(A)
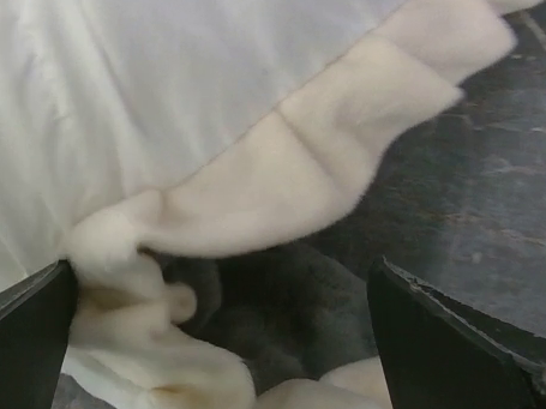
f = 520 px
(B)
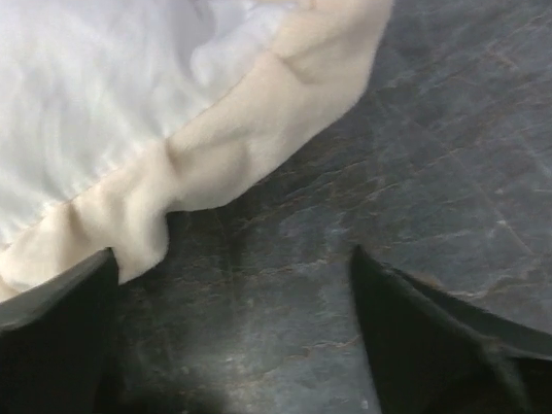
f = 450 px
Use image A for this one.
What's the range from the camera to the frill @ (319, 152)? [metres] 0.168m.
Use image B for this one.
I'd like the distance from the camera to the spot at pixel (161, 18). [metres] 0.161m.
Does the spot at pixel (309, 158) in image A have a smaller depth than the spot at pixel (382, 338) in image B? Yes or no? No.
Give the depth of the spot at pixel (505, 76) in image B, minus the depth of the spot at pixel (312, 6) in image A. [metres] 0.091m.
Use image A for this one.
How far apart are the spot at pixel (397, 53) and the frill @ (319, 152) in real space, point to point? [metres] 0.045m.
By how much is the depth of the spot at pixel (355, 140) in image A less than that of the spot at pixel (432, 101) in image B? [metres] 0.095m.
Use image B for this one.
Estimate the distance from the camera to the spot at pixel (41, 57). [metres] 0.163m.
